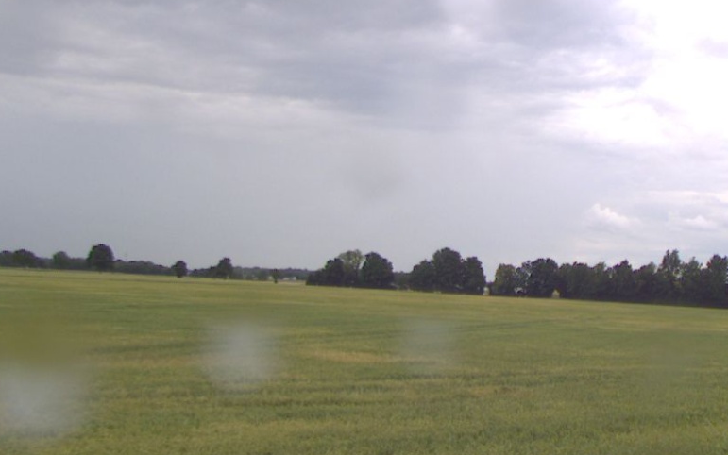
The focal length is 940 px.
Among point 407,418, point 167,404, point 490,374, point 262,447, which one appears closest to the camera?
point 262,447

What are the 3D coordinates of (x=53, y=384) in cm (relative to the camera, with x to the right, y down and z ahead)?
(-626, 311, 1974)

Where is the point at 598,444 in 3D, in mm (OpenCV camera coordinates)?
(3519, 3122, 13576)

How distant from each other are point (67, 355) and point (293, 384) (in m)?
9.70

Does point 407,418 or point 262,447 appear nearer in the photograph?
point 262,447

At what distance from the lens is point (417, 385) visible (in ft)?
69.8

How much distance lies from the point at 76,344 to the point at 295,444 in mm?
20336

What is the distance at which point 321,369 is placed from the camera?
2473 cm

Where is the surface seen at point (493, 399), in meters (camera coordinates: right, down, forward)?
(2.76, 3.51, 19.47)

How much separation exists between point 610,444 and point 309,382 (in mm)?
9114

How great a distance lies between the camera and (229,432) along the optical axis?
44.8ft

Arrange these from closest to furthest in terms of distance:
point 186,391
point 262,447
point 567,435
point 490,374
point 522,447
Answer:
point 262,447 → point 522,447 → point 567,435 → point 186,391 → point 490,374

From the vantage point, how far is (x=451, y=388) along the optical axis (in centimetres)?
2124

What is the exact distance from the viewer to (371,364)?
26.2 metres

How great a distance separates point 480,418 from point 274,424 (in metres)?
3.56

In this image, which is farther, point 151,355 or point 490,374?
point 151,355

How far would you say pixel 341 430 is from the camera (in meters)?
13.8

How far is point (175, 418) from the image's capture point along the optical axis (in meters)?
15.1

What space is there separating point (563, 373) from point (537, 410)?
9557mm

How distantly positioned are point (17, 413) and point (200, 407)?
113 inches

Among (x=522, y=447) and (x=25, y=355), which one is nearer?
(x=522, y=447)

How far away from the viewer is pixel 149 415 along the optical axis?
1481 centimetres

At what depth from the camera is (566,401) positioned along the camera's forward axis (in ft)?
64.4
